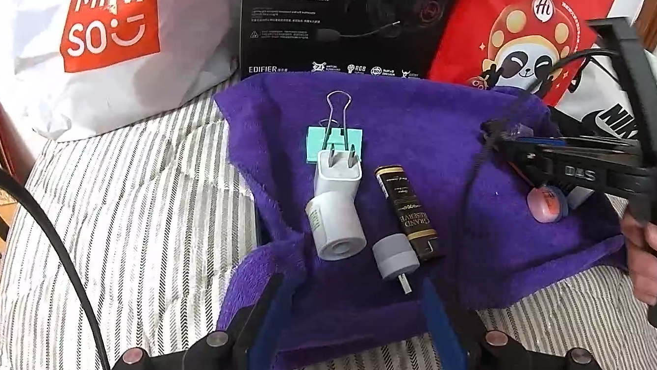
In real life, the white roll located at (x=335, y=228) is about 4.0 cm long.
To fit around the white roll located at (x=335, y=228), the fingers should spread 2.7 cm.
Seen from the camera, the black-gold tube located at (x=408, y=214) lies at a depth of 19.8 cm.
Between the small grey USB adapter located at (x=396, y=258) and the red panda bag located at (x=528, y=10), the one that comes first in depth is the small grey USB adapter.
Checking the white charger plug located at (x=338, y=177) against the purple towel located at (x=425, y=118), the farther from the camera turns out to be the purple towel.
